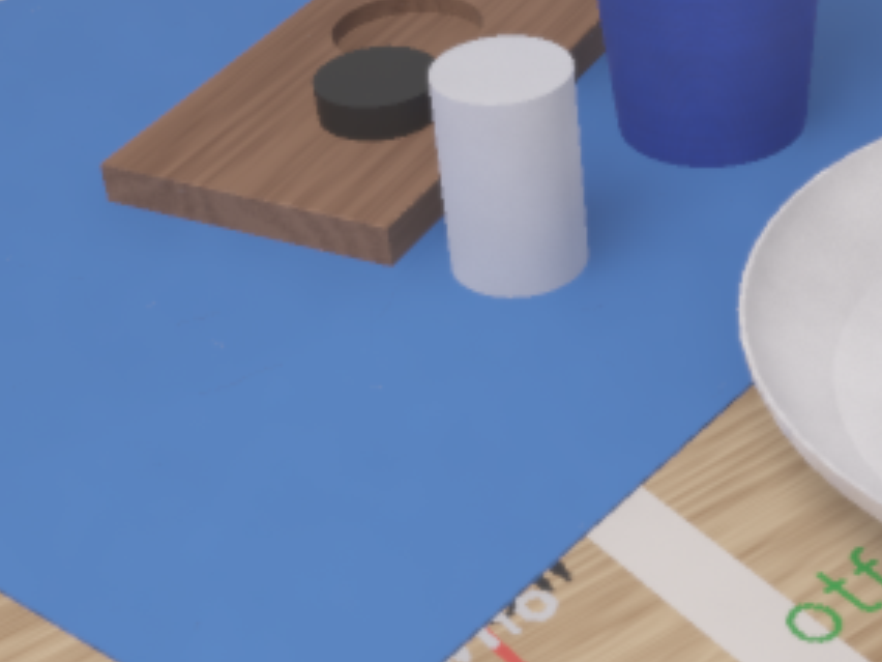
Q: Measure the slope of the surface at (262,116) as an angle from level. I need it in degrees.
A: 0°
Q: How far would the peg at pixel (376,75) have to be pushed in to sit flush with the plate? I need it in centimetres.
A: 0.9 centimeters
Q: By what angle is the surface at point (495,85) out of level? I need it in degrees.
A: 0°
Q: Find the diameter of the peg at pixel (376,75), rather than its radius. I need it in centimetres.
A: 3.2 centimeters
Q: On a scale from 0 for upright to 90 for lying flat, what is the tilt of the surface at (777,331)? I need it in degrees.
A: 48°
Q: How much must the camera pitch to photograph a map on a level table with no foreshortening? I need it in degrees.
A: 55°
